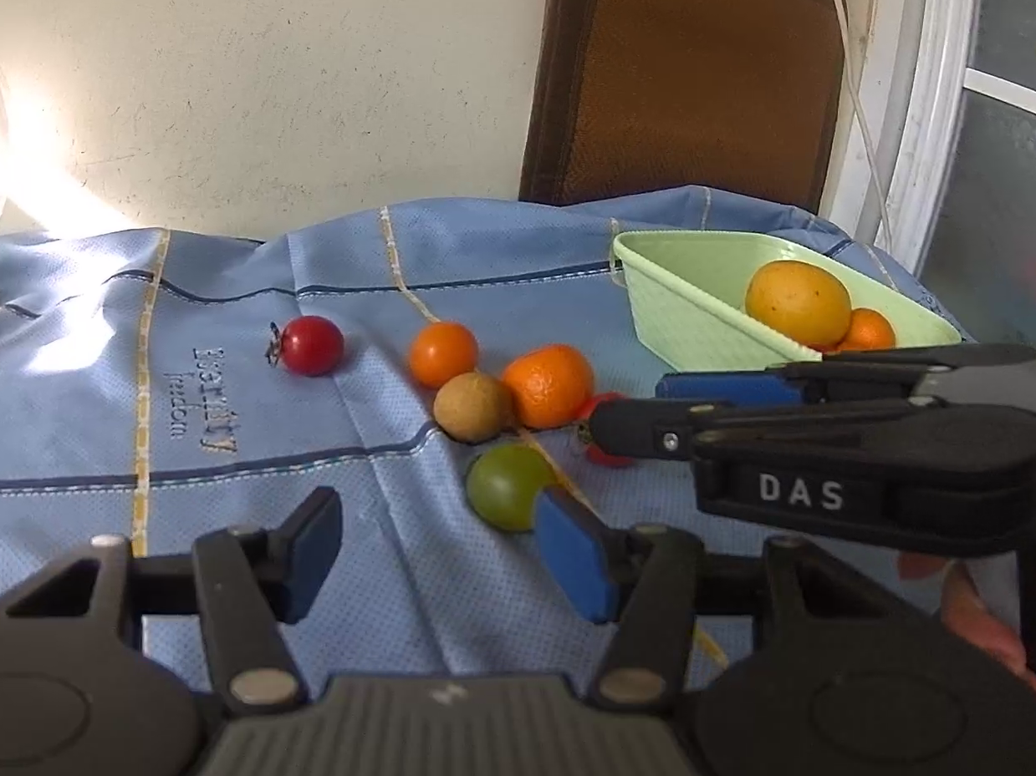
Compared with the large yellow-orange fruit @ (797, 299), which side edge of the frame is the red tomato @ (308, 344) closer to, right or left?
left

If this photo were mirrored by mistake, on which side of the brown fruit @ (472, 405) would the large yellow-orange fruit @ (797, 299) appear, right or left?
left

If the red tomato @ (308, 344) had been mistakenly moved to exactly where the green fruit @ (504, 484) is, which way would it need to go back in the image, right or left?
left

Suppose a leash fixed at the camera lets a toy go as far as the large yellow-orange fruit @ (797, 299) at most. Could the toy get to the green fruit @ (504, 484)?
yes

